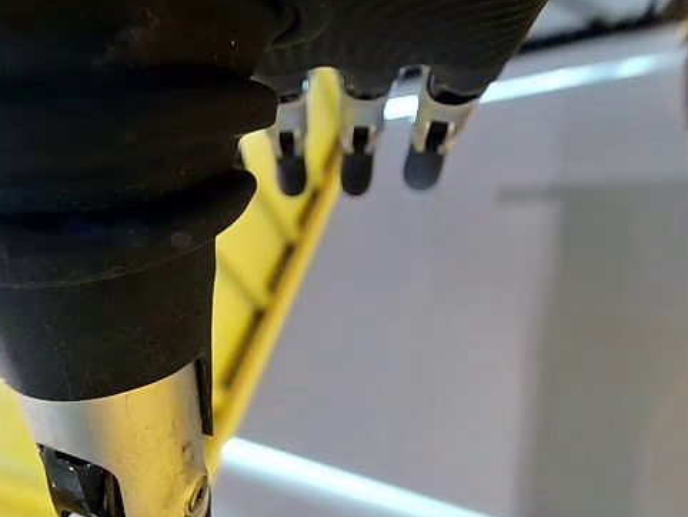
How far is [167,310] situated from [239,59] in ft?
0.147

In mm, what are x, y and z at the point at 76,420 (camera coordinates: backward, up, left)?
(-78, -31, 51)

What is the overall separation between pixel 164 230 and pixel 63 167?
0.016 metres

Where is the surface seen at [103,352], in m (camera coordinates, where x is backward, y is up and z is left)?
(-0.072, -0.017, 0.042)

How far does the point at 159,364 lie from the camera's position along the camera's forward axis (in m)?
0.079

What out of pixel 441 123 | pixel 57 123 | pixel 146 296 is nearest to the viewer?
pixel 57 123

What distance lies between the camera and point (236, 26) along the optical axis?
0.057m

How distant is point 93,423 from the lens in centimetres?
7.9

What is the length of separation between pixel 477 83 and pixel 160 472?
124mm

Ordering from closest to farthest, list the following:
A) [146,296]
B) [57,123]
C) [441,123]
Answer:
[57,123]
[146,296]
[441,123]

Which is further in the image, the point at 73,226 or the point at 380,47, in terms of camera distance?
the point at 380,47

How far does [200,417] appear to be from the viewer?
0.309 ft

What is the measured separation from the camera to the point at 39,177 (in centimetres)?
4.9

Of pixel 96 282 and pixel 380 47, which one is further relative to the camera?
pixel 380 47

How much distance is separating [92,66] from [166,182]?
1.7cm

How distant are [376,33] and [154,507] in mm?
114

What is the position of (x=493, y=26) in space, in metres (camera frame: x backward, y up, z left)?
(-0.091, 0.047, -0.030)

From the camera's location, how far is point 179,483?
9.4 cm

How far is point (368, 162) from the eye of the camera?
0.191m

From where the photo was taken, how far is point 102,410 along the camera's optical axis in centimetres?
7.8

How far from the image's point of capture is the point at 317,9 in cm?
6.8

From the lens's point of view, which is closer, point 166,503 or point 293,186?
point 166,503

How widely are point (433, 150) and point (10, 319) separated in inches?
6.18
